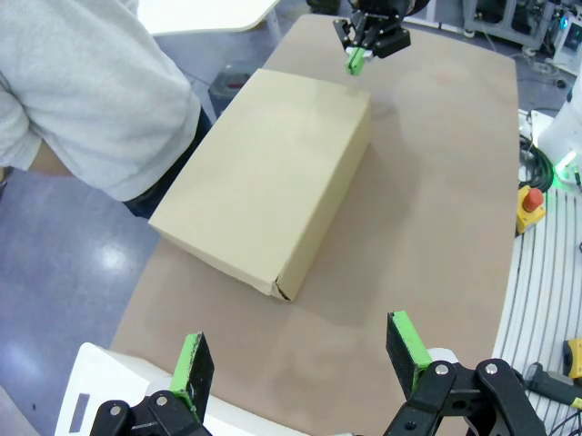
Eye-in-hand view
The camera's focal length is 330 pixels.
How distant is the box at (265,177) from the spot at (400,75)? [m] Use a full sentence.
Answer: The spot at (400,75) and the box at (265,177) sit about 0.433m from each other.
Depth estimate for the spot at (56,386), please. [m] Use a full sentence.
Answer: The picture puts the spot at (56,386) at a depth of 1.465m.
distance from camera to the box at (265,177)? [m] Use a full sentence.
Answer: Along the camera's viewing axis, the box at (265,177) is 0.451m out.
